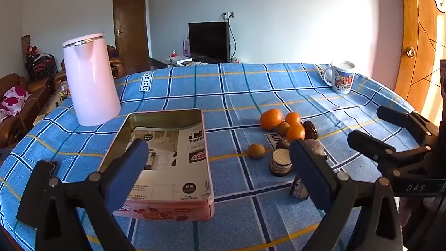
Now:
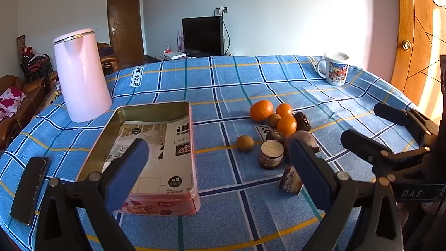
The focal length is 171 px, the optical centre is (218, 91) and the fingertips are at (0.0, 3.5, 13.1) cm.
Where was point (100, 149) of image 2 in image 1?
[112, 155]
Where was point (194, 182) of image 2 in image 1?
[211, 189]
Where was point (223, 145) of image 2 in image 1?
[235, 152]
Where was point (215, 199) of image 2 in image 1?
[228, 205]
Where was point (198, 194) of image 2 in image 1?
[213, 200]
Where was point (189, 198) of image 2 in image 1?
[206, 204]
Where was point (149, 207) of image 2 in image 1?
[165, 213]
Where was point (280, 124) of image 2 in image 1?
[289, 132]
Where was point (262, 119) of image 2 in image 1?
[272, 127]
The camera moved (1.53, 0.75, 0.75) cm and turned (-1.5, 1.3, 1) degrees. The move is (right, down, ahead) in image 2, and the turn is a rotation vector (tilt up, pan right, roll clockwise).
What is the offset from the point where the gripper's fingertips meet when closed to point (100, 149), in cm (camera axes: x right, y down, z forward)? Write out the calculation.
In image 1: (112, 155)
Lens distortion: too large to triangulate
Depth ≈ 20.6 cm
Right of the camera ≈ -18.1 cm
Down from the camera ≈ 8.9 cm
From the fingertips = (right, down, depth) - fingertips = (-18.1, 8.9, 20.6) - (0.0, 3.5, 13.1) = (-18.1, 5.4, 7.5) cm
If I closed now, would that point be between the fingertips? no
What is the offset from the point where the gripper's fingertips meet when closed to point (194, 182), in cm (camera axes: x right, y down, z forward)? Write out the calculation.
In image 1: (211, 189)
Lens distortion: too large to triangulate
Depth ≈ 15.4 cm
Right of the camera ≈ -2.4 cm
Down from the camera ≈ 9.2 cm
From the fingertips = (right, down, depth) - fingertips = (-2.4, 9.2, 15.4) - (0.0, 3.5, 13.1) = (-2.4, 5.7, 2.3) cm
If I closed now, would that point be between the fingertips? no
